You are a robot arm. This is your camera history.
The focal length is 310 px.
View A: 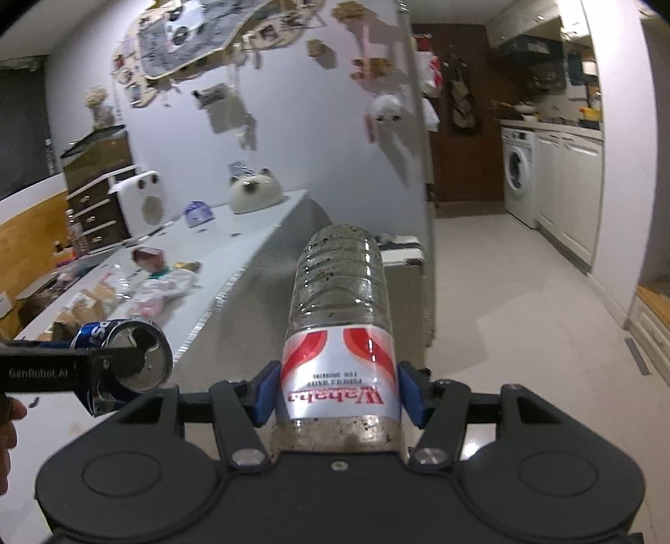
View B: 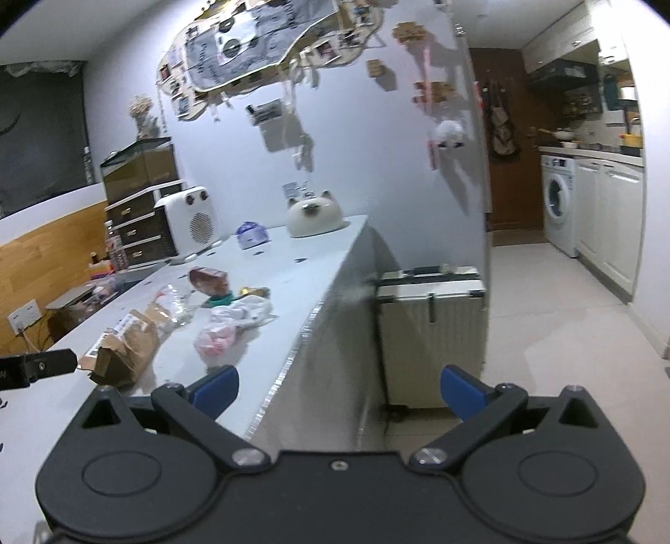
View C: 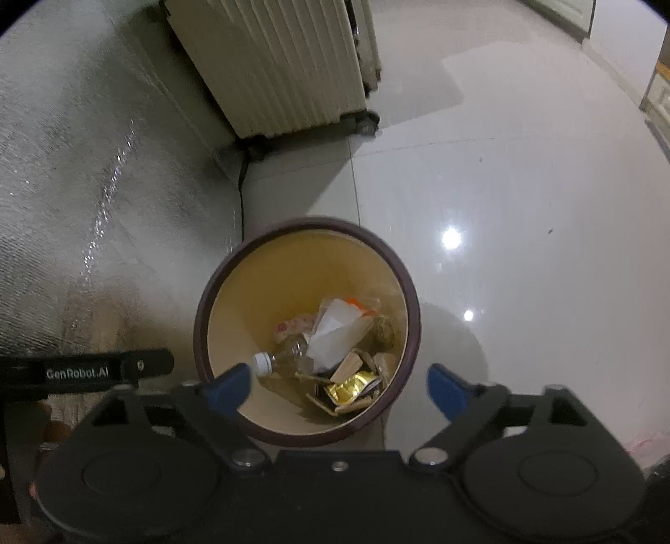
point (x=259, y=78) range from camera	22.1 inches
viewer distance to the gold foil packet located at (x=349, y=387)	13.9 inches
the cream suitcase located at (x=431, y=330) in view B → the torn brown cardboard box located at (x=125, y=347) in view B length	32.8 inches
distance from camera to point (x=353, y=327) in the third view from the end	5.0 inches
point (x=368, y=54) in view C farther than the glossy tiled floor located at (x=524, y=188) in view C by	4.6 inches
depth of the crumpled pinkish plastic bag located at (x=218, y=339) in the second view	14.8 inches
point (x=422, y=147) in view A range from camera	38.2 inches
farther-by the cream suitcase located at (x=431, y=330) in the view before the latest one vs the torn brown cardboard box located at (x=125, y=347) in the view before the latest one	23.2 inches
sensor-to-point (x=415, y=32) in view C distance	37.8 inches
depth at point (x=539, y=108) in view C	26.7 inches
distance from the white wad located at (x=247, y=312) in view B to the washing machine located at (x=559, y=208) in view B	107.0 inches
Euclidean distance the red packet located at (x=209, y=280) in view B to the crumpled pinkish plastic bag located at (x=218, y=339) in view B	8.0 inches
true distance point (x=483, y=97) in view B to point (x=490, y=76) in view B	11.0 inches
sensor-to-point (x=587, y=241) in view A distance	56.9 inches
